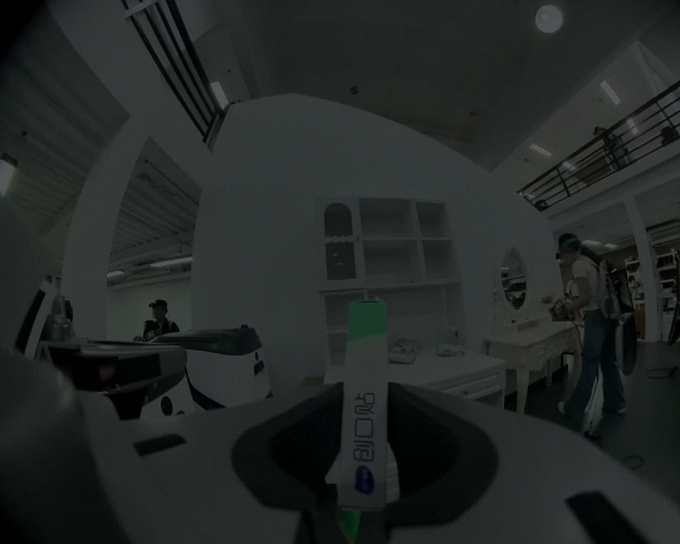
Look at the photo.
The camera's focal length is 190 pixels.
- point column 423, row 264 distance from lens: 124 cm
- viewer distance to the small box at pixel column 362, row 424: 8 cm
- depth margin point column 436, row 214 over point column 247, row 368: 56 cm
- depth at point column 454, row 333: 128 cm
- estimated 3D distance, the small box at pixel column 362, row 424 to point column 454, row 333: 154 cm
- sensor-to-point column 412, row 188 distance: 165 cm
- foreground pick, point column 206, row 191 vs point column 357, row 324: point column 357, row 324
